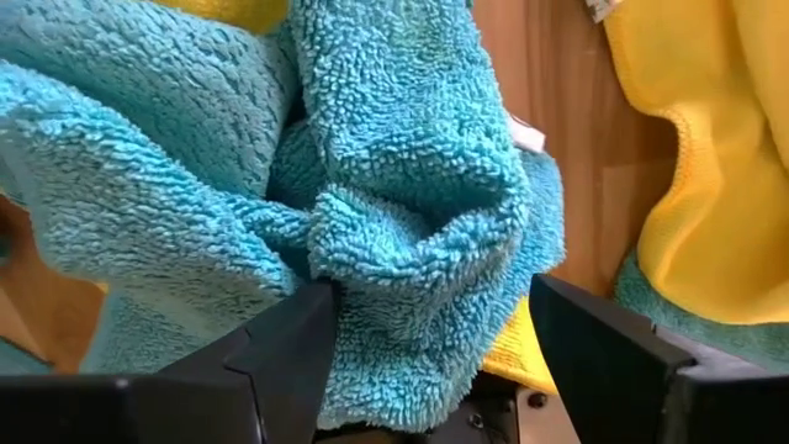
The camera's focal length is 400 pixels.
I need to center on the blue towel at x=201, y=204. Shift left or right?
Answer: left
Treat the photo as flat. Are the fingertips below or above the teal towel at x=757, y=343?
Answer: above
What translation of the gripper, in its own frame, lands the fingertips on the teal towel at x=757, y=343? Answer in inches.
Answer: right 5.9 inches, down 2.3 inches, forward 2.1 inches
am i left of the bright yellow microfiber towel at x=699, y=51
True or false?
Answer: true
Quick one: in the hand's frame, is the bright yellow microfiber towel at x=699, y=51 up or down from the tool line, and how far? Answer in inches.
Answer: up 2.5 inches
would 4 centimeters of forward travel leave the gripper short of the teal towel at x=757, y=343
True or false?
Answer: true
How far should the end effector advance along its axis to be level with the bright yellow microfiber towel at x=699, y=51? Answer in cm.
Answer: 6.4 centimeters
